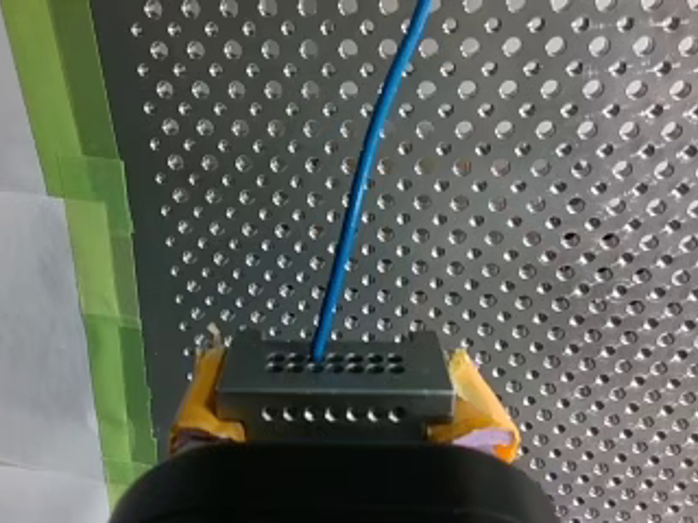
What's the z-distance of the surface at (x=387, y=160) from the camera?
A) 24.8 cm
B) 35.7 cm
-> B
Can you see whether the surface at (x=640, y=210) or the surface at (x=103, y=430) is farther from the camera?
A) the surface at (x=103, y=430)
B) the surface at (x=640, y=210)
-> A
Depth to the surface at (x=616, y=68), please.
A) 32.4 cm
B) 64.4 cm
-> A
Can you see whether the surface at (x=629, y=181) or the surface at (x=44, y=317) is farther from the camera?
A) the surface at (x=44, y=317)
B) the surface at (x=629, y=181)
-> A
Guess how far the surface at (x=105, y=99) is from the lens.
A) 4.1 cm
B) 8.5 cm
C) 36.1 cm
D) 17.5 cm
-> C
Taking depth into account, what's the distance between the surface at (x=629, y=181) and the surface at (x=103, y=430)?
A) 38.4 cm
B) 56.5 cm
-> A
